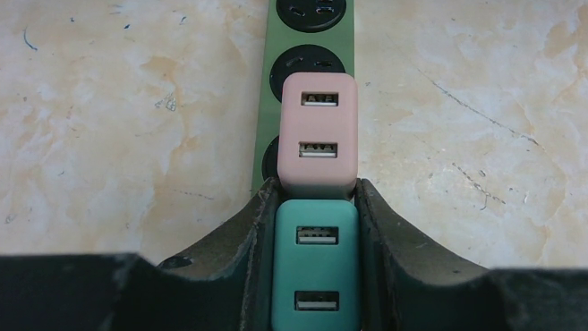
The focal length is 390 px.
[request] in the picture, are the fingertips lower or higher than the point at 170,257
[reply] In the picture, the fingertips appear higher than the point at 170,257.
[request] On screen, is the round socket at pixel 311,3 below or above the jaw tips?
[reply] The round socket at pixel 311,3 appears above the jaw tips in the camera image.
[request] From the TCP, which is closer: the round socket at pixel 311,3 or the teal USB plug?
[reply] Looks like the teal USB plug.
